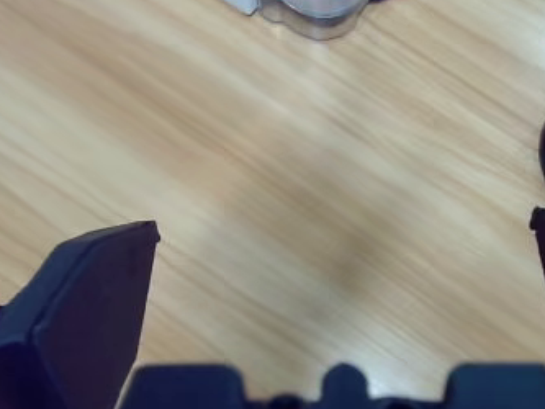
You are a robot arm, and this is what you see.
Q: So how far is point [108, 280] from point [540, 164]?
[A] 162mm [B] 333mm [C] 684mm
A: B
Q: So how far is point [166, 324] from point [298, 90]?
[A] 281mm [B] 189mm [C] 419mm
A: B
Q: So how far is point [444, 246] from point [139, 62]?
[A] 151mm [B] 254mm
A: B
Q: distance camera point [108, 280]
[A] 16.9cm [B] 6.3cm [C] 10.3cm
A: C
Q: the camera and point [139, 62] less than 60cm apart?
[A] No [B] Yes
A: B
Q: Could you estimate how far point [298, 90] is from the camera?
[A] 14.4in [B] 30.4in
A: A
